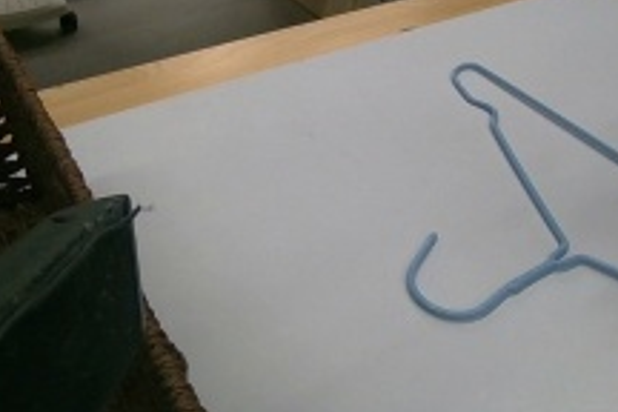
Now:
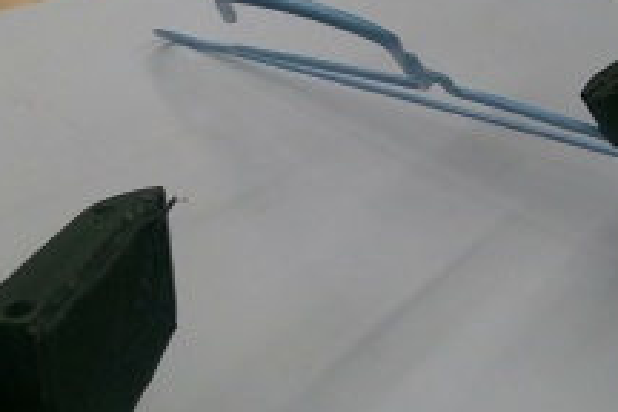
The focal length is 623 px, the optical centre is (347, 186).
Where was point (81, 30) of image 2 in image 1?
[338, 84]
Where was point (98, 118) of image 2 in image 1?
[364, 151]
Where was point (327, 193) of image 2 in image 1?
[549, 217]
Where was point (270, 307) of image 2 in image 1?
[517, 296]
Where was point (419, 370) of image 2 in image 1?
out of view
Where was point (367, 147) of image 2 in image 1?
[577, 185]
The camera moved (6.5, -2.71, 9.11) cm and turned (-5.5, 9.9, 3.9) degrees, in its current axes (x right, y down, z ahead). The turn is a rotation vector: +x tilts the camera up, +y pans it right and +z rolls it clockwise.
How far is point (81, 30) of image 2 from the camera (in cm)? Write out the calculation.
Same point in image 1: (338, 84)
Lens distortion: small
With the camera's turn undone = (338, 84) rotated by (5.5, -9.9, -3.9) degrees = (218, 23)
Shift in x = 218 - 81 = 137 px
Pixels from centre = 218 - 347 = -129 px
Depth = (focal length * move right - pixels from centre * move ahead) / shift = (623 * 6.5 - (-129) * 9.11) / 137 = (4049.5 - (-1175.19)) / 137 = 5224.69 / 137 = 38.1 cm
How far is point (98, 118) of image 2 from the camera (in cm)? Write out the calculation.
Same point in image 1: (364, 151)
Lens distortion: small
With the camera's turn undone = (364, 151) rotated by (5.5, -9.9, -3.9) degrees = (251, 92)
Shift in x = 251 - 98 = 153 px
Pixels from centre = 251 - 347 = -96 px
Depth = (focal length * move right - pixels from centre * move ahead) / shift = (623 * 6.5 - (-96) * 9.11) / 153 = (4049.5 - (-874.56)) / 153 = 4924.06 / 153 = 32.2 cm
